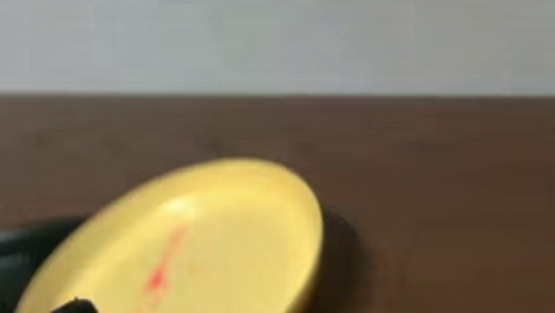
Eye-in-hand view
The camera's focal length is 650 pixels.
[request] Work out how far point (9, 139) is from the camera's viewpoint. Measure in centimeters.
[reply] 70.7 centimeters
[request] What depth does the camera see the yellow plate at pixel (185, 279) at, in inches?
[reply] 16.3 inches
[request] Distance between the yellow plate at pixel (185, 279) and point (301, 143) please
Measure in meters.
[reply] 0.208 meters
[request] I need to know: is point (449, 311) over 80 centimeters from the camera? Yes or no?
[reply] No
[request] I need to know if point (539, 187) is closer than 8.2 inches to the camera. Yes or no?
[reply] No
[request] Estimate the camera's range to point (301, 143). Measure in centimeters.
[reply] 58.8 centimeters
